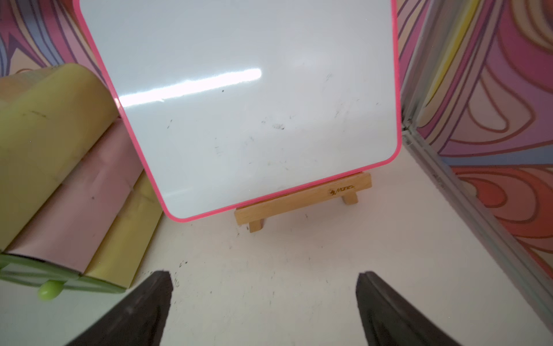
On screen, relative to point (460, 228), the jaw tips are lower.
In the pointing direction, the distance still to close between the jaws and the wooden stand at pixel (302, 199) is 16.5 cm.
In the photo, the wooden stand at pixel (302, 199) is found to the right of the gripper.
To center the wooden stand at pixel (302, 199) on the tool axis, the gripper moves 4.8 cm right and 6.4 cm down.
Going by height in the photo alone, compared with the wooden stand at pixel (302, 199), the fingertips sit lower.
